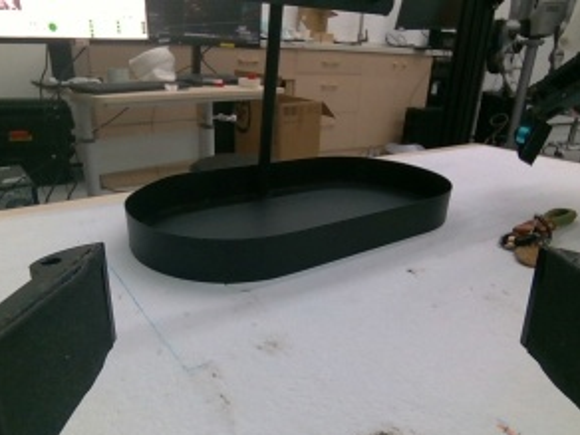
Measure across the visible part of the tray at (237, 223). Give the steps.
Actual size ≈ 25.8 cm
Edge pixels: (129, 238), (448, 199)
Apparent size = sqrt((448 - 129)^2 + (238 - 199)^2) = 321 px
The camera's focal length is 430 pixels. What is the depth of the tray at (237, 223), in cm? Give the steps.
Depth = focal length * actual size / apparent size = 430 * 25.8 / 321 = 34.6 cm
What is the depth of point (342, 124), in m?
2.938
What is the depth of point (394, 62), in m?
2.969
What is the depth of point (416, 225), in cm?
34.8
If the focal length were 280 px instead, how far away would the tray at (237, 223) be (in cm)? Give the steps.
Depth = focal length * actual size / apparent size = 280 * 25.8 / 321 = 22.5 cm
